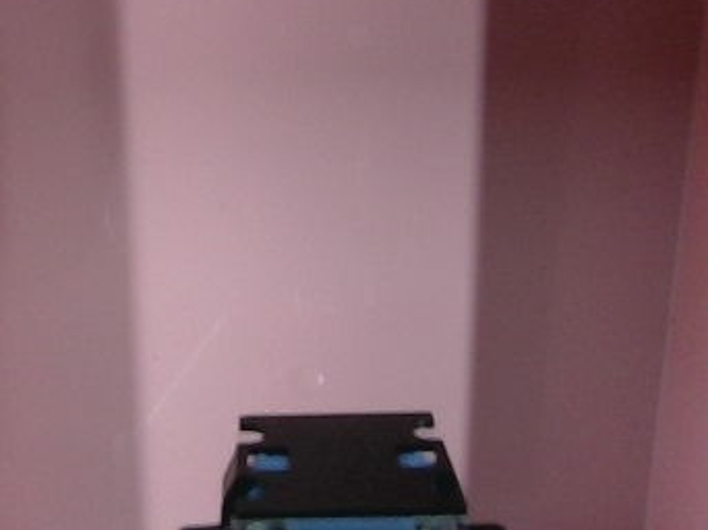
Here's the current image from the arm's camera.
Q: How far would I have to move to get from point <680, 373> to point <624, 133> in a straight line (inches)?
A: approx 2.9 inches
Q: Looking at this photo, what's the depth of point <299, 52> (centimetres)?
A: Roughly 25.4 centimetres.
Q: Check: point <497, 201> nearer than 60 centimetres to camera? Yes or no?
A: yes
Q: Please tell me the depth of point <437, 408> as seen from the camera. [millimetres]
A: Around 291 millimetres.
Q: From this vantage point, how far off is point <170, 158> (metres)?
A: Roughly 0.257 metres from the viewpoint.
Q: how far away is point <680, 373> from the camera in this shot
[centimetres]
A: About 29.1 centimetres.
